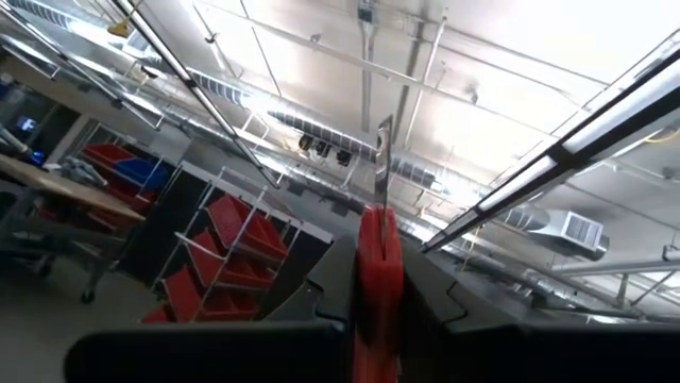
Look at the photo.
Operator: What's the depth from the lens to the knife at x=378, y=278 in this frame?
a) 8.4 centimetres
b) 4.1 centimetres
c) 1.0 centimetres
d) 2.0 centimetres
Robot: a)
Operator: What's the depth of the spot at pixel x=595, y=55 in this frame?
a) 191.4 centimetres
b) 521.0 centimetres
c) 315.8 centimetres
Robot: a)
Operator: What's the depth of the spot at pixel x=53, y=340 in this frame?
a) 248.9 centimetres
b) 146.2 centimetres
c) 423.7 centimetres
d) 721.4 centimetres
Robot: a)
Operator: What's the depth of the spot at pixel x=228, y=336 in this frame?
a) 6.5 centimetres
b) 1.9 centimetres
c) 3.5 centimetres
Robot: c)
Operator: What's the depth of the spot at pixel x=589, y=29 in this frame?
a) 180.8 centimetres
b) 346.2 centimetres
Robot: a)
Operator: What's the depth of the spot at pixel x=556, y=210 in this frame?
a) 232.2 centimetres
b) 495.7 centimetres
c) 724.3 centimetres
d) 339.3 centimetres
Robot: d)
